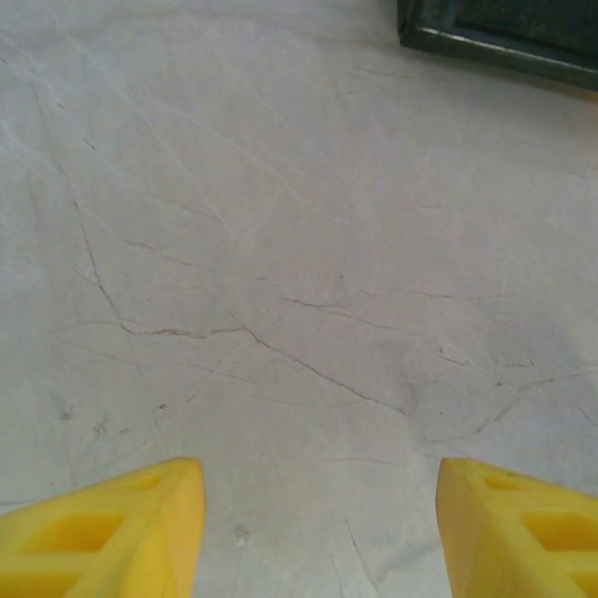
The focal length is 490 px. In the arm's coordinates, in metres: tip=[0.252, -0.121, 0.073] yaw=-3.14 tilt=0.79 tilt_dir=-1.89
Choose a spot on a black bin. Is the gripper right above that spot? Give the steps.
Black bin: at (562, 39)
Where the gripper would land: (262, 471)
Error right in the image ≈ 0.095 m
Error up in the image ≈ 0.145 m
Image right, in the arm's axes = (cos(yaw), sin(yaw)) = (cos(-3.14), sin(-3.14)) = (-1.000, -0.002)
Image up, in the arm's axes = (-sin(yaw), cos(yaw)) = (0.002, -1.000)
Move = error right × image right + error up × image up = 0.095 × (-1.000, -0.002) + 0.145 × (0.002, -1.000) = (-0.095, -0.145) m
New position = tip + move = (0.252, -0.121) + (-0.095, -0.145) = (0.157, -0.266) m
Length of the move = √((-0.095)² + (-0.145)²) = 0.173 m
Lined up (within 0.02 m)? 0.173 ≥ 0.02, so no
